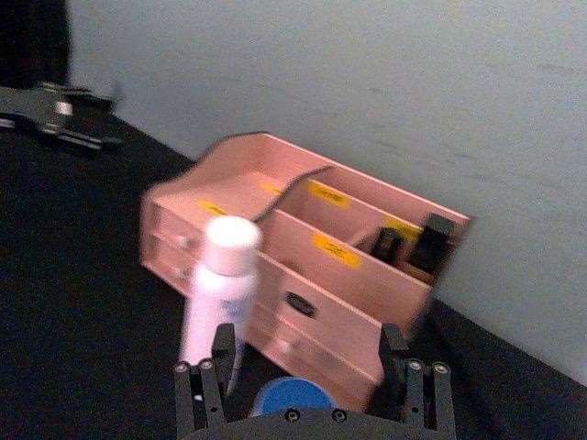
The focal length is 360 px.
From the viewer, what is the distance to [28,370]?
26.6 centimetres

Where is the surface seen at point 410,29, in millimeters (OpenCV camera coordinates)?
(138, -222, 416)

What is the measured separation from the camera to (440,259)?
30.3cm

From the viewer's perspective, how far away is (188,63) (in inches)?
25.81

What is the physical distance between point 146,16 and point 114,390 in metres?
0.688

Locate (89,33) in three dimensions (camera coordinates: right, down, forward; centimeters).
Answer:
(-46.6, -43.2, 82.6)

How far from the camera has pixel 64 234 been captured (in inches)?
16.31

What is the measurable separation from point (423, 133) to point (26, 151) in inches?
23.78

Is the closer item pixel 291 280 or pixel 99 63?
pixel 291 280

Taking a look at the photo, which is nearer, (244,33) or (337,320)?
(337,320)

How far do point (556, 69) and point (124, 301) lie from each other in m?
0.476

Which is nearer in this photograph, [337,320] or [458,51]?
[337,320]

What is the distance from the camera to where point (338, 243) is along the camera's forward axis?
1.074ft

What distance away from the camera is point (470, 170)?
0.418 meters

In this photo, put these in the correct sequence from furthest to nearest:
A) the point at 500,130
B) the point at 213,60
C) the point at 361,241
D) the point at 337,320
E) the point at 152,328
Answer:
the point at 213,60 > the point at 500,130 > the point at 361,241 > the point at 152,328 > the point at 337,320

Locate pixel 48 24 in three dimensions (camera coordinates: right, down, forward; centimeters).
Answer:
(-56.6, -45.7, 83.3)

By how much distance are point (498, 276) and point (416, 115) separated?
21.8 centimetres

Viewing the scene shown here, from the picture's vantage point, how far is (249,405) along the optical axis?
283mm

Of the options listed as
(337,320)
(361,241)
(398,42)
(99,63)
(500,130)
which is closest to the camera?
(337,320)

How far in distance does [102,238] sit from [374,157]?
0.357m

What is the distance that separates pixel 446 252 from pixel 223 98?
47.4 cm

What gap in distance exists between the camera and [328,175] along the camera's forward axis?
431 millimetres

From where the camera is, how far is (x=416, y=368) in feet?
0.444
